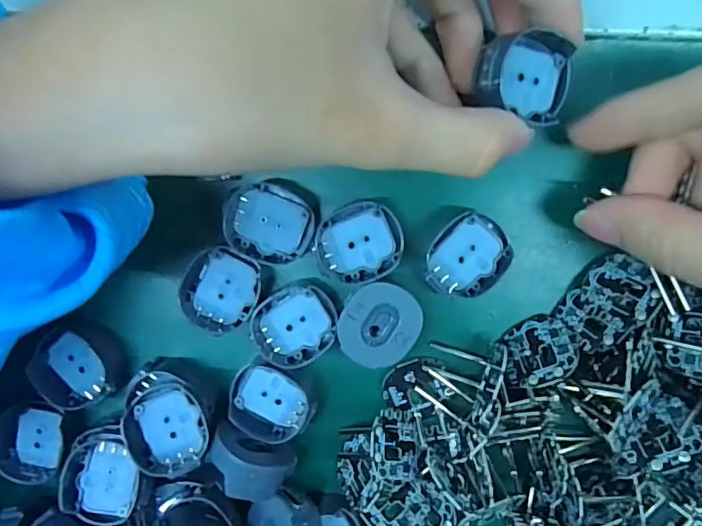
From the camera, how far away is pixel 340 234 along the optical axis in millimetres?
169

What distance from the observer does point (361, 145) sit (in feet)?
0.37

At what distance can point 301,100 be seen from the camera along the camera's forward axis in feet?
0.34

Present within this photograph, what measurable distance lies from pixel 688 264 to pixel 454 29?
0.296ft

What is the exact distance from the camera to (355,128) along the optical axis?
0.360ft

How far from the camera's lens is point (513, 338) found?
173 mm

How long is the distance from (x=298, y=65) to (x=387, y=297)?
0.268 feet

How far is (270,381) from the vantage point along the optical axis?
0.18 meters

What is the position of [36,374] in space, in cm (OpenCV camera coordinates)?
(-10.5, 3.7, 17.7)

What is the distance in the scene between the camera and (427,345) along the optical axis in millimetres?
178

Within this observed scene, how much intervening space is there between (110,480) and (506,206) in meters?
0.16

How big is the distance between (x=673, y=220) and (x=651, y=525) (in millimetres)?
124

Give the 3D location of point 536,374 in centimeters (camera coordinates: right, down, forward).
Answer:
(6.0, 3.6, 16.3)

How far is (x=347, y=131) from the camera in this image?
109 mm

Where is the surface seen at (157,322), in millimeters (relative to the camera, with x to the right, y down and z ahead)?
(-69, 21, 188)

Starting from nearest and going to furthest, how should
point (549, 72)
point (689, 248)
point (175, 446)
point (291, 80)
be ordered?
point (291, 80), point (689, 248), point (549, 72), point (175, 446)

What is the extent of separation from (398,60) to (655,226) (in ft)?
0.28

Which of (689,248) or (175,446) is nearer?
(689,248)

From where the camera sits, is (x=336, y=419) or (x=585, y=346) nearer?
(x=585, y=346)

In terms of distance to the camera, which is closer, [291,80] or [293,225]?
[291,80]

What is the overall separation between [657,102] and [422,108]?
61mm

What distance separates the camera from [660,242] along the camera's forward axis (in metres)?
0.13

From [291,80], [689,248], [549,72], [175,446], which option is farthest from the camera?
[175,446]
